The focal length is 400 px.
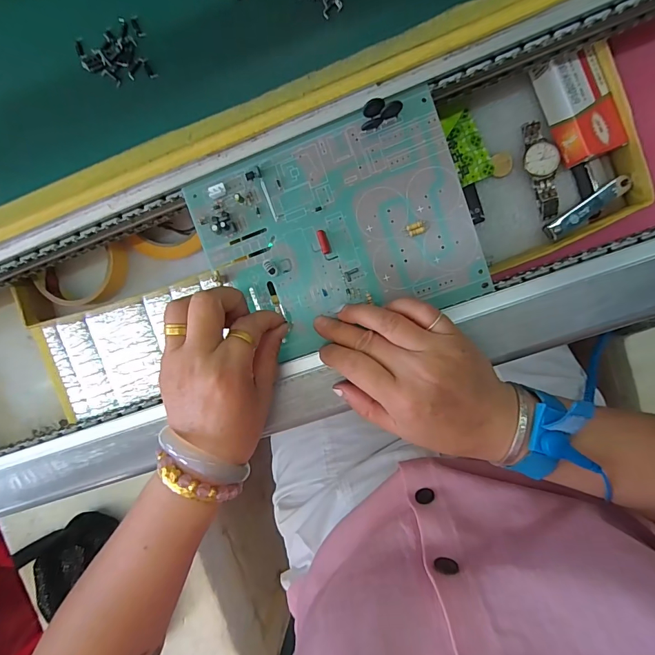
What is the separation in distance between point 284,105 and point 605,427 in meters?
0.30

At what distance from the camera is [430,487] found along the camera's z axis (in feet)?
1.04

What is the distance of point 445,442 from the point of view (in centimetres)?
25.2

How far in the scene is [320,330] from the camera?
0.925 ft

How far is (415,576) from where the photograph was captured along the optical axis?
0.823ft

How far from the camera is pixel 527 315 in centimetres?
26.7

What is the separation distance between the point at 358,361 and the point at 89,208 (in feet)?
0.75

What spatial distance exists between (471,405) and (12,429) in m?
0.50

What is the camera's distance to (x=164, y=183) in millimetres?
290

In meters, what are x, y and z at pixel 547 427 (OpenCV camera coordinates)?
(0.136, 0.062, 0.247)

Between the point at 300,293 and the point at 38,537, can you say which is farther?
the point at 38,537

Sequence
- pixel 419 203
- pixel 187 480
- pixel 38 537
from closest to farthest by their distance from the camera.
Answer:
1. pixel 187 480
2. pixel 419 203
3. pixel 38 537

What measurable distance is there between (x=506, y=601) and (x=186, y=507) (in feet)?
0.65

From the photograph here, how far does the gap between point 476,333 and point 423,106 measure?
0.16 meters

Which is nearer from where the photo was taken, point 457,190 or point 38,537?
point 457,190

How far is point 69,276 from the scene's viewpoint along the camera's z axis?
398mm

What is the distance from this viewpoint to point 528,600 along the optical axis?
0.22 meters

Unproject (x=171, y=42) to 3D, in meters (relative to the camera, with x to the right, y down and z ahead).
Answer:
(-0.107, -0.196, 0.273)

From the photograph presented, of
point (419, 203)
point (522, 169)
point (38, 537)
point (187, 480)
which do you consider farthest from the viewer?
point (38, 537)

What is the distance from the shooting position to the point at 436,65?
0.26m

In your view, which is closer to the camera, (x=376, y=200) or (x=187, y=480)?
(x=187, y=480)

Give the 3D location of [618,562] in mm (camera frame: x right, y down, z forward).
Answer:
(160, 130, 219)

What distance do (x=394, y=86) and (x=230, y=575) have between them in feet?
2.25
